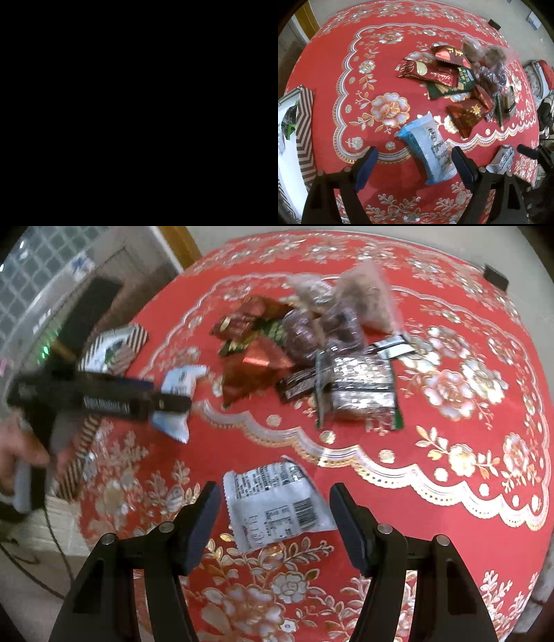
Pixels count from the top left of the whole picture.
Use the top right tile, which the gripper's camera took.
Query: Quick one: depth of the surface at [350, 162]? Tell me briefly.
Result: Estimated at 4.4 inches.
Query: Roughly how much farther back than the surface at [348, 113] is the surface at [423, 35]? Tell me briefly.
Result: Something like 1.7 inches.
Query: I'd like to know which is nearer the camera: the surface at [415, 202] or the surface at [353, 199]. Tell me briefly.
Result: Closer: the surface at [353, 199]
